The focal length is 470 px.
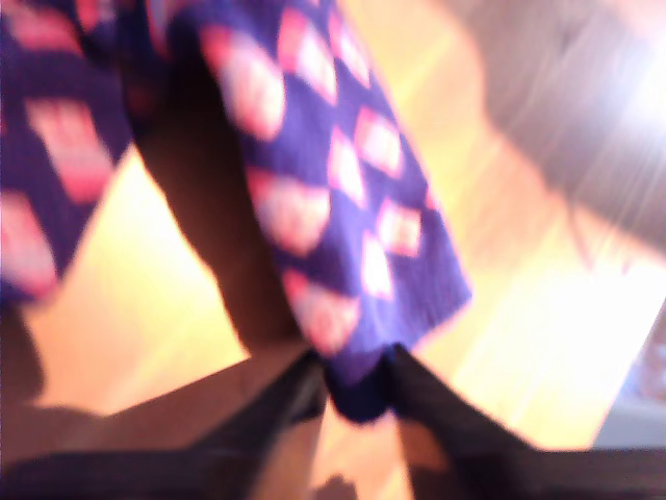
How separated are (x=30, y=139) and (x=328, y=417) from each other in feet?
0.38

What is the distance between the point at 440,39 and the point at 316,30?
7.6 cm

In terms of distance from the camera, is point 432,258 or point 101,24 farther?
point 432,258

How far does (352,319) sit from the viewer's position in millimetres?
121

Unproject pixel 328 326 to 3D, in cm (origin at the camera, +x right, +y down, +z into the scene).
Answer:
(-0.4, 1.7, 12.0)

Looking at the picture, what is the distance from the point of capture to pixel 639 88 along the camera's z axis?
240mm

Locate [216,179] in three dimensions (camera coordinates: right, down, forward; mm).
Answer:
(-38, -24, 140)

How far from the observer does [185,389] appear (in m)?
0.14

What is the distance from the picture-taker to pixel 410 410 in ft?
0.34

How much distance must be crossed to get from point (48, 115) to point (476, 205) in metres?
0.14

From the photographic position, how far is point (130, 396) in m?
0.13

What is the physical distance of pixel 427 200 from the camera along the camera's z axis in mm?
156

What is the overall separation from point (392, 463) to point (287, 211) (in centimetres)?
10.3

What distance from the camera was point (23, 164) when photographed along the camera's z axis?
0.359 ft

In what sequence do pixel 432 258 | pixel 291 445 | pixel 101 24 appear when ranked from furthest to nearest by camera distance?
pixel 432 258 → pixel 101 24 → pixel 291 445

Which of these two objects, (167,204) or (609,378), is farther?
(609,378)

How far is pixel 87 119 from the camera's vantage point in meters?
0.12

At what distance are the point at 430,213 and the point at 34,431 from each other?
0.13 metres

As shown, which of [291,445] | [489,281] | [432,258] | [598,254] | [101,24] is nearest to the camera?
[291,445]

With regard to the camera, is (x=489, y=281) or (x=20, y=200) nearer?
(x=20, y=200)

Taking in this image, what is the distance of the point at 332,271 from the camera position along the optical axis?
0.391 ft

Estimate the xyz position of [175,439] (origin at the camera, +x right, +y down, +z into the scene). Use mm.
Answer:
(-48, 51, 134)

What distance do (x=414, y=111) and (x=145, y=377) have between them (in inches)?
5.03
